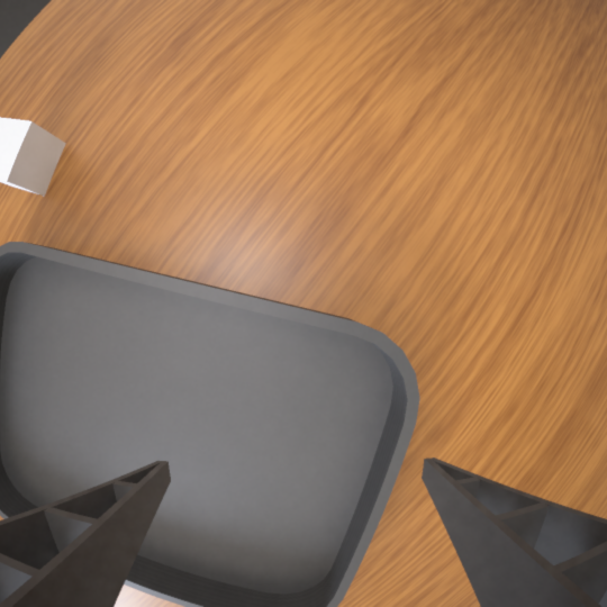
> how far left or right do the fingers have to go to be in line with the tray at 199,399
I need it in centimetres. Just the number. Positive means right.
-5.3
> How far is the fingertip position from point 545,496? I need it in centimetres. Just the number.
22.5
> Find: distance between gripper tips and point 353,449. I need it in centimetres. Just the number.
10.6
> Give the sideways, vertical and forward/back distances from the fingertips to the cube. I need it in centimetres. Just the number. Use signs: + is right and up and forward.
-16.3, 13.3, 7.2
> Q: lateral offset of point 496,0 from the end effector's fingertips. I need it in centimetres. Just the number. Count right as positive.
16.5
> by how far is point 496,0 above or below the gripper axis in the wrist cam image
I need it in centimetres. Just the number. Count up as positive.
28.9
